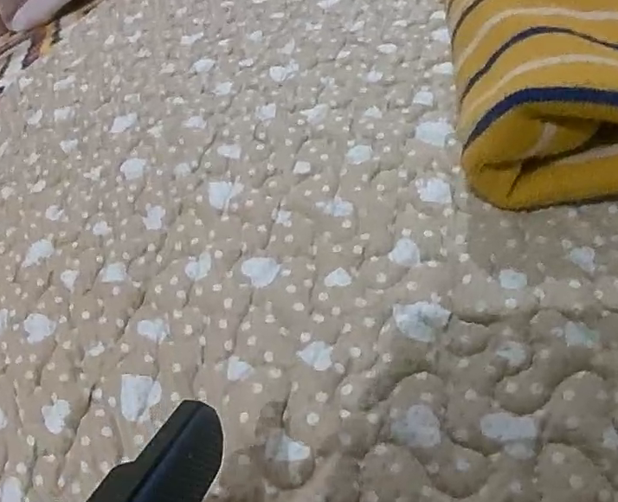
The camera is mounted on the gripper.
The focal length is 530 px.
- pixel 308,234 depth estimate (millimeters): 198
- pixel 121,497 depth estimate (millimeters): 84
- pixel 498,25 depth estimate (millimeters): 189
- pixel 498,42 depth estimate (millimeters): 183
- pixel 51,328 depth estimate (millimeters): 188
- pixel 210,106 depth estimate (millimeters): 272
